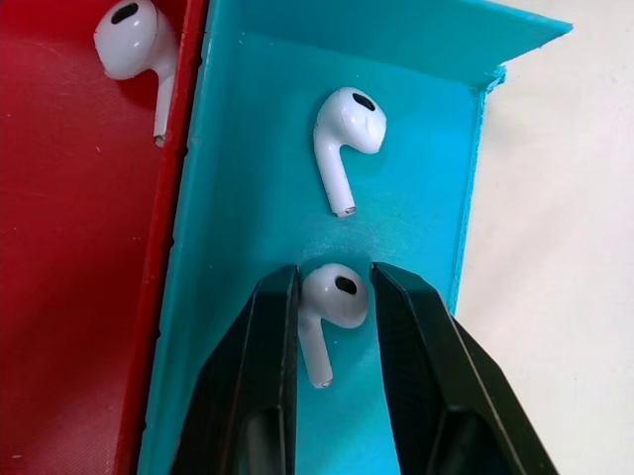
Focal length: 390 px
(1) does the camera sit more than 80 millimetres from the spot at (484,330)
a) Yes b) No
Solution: a
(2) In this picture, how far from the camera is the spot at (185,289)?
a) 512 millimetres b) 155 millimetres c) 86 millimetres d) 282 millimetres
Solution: c
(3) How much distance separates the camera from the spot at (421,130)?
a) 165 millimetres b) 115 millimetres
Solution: b
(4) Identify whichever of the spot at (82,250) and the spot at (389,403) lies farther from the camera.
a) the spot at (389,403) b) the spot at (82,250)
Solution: b
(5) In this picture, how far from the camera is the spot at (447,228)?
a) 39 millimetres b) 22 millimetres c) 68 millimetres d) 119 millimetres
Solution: d
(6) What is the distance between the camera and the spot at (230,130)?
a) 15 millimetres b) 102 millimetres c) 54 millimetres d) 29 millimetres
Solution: b
